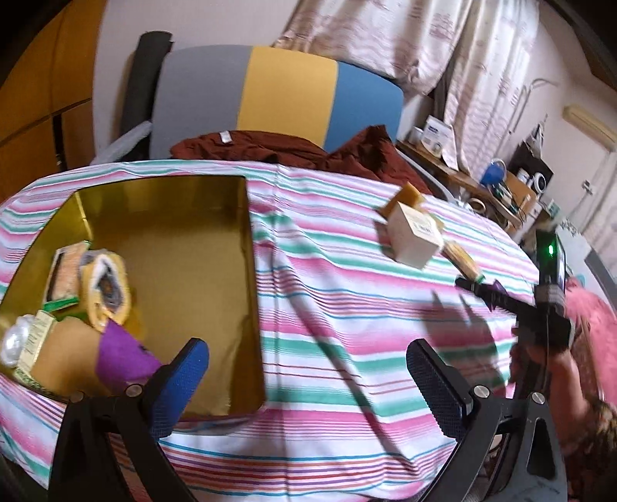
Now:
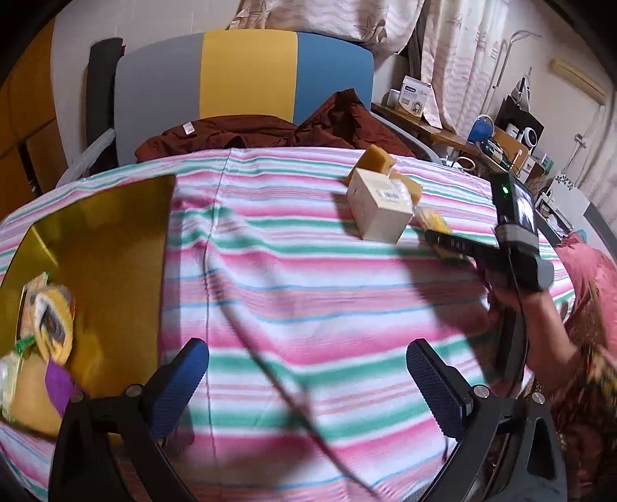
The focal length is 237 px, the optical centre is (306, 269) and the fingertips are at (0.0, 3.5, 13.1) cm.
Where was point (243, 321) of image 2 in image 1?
[311, 312]
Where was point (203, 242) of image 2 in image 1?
[270, 242]
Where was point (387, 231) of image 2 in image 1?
[418, 258]
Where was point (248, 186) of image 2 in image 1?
[298, 201]
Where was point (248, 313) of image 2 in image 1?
[315, 306]
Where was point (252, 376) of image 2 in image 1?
[317, 359]
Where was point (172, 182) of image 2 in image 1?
[241, 183]
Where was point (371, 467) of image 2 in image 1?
[409, 443]
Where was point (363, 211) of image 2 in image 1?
[400, 238]
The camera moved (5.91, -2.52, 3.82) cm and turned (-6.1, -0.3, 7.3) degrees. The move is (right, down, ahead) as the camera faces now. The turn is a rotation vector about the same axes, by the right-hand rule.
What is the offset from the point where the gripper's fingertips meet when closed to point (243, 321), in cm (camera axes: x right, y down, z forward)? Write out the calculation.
Same point in image 1: (311, 312)
Lens distortion: small
With the camera's turn undone = (311, 312) rotated by (6.1, 0.3, -7.3) degrees = (316, 285)
Parallax in x = 316 - 243 = 73 px
Pixels from centre = 316 - 306 = 10 px
Depth = (focal length * move right - pixels from centre * move ahead) / parallax = (237 * 5.91 - 10 * 3.82) / 73 = (1400.67 - 38.2) / 73 = 1362.47 / 73 = 18.7 cm
Right of the camera: about -5.1 cm
Down from the camera: about 4.2 cm
Offset = (right, down, depth) - fingertips = (-5.1, 4.2, 18.7) - (0.0, 3.5, 13.1) = (-5.1, 0.7, 5.6) cm
Between the fingers? no
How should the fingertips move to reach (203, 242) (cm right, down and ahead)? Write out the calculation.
Same point in image 1: (270, 242)
Lens distortion: too large to triangulate
Depth by eye: about 22.5 cm
Right of the camera: about -10.5 cm
Down from the camera: about -2.7 cm
Offset = (right, down, depth) - fingertips = (-10.5, -2.7, 22.5) - (0.0, 3.5, 13.1) = (-10.5, -6.2, 9.4) cm
Between the fingers? no
